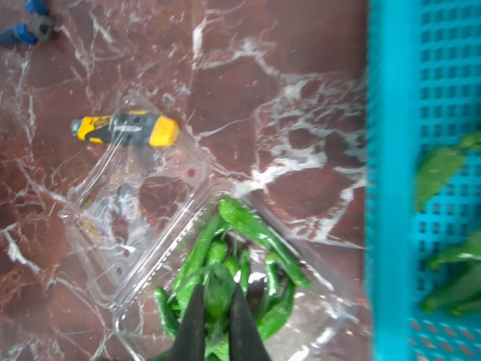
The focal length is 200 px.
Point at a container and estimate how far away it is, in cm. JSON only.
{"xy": [135, 214], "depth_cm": 24.7}
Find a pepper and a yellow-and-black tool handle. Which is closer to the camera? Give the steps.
Pepper: pixel (248, 224), depth ≈ 18.8 cm
Yellow-and-black tool handle: pixel (139, 127), depth ≈ 22.4 cm
Comparison: 18.8 < 22.4
Answer: pepper
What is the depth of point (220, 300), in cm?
7.9
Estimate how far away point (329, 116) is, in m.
0.195
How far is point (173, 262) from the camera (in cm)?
23.3
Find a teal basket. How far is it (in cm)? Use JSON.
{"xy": [440, 43], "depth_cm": 17.0}
